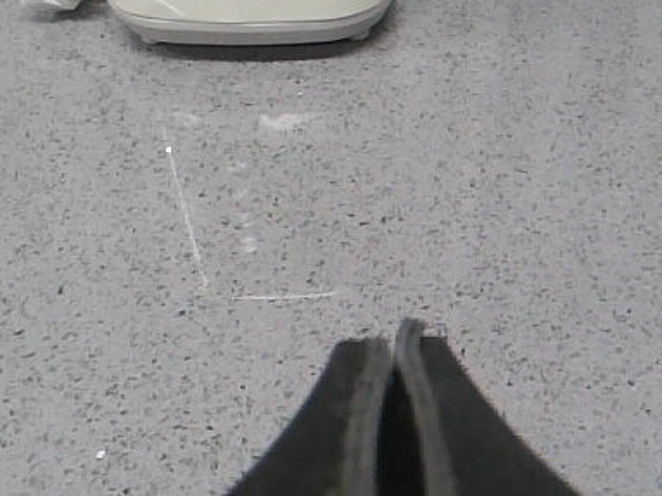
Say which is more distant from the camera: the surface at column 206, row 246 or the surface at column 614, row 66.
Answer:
the surface at column 614, row 66
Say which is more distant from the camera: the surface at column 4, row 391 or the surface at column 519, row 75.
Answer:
the surface at column 519, row 75
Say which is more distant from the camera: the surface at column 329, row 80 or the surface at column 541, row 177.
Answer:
the surface at column 329, row 80
